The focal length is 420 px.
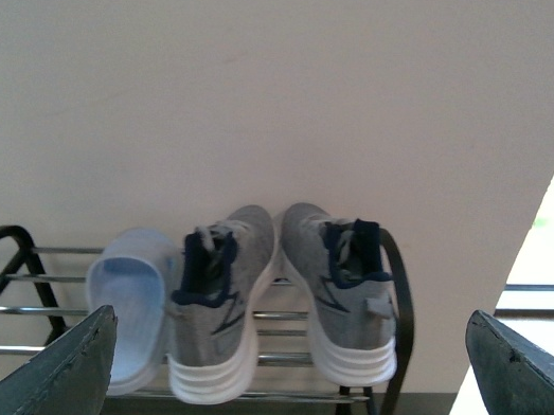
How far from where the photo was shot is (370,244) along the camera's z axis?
370 mm

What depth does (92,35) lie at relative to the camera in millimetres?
460

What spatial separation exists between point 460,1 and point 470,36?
4.0 centimetres

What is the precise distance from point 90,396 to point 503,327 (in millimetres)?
87

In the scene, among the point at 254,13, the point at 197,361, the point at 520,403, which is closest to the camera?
the point at 520,403

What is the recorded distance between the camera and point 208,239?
37.1cm

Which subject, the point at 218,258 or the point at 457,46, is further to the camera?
the point at 457,46

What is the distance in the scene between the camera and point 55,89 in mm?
489

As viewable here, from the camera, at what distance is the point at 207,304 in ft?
1.10

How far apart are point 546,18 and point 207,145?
40.1 cm

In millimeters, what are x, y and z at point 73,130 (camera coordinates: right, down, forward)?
(-252, -95, 515)

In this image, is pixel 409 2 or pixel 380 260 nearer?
pixel 380 260

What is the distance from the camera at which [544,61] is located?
49.6 centimetres

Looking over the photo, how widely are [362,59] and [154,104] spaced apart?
0.25 meters

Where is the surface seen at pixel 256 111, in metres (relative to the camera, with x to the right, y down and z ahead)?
(-0.024, -0.114, 0.510)

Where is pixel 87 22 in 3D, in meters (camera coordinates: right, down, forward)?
(-0.205, -0.200, 0.453)

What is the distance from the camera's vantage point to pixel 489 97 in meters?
0.51

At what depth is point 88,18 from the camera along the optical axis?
452 millimetres

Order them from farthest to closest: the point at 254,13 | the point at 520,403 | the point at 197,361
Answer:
1. the point at 254,13
2. the point at 197,361
3. the point at 520,403

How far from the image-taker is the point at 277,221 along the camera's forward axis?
581mm

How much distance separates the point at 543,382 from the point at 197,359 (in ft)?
1.01

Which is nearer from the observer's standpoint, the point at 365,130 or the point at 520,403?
the point at 520,403

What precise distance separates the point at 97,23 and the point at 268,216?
0.29 meters
